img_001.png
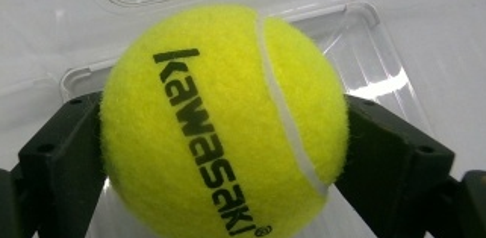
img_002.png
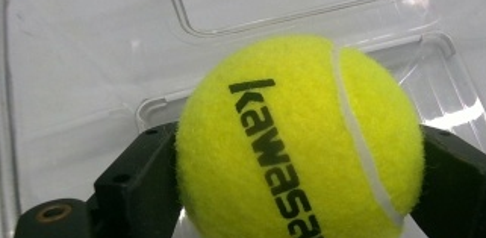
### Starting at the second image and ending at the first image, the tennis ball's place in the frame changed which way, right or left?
Left.

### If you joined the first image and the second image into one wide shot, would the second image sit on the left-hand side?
Yes.

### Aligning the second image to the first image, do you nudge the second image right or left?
Left.

